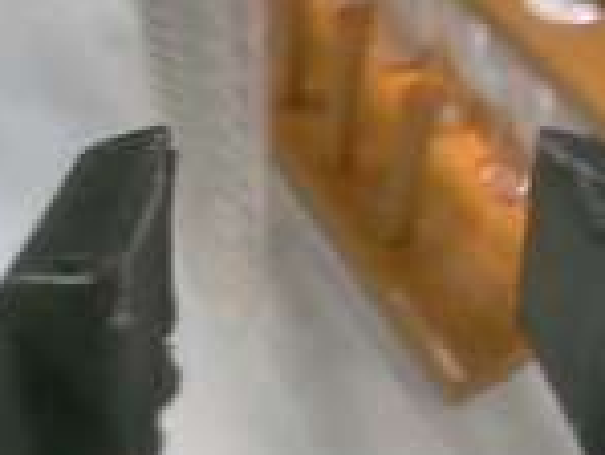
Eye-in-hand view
range to the point at x=261, y=440: 228 millimetres
camera range to the point at x=440, y=282: 241 millimetres
camera depth of the point at x=14, y=359: 70 millimetres
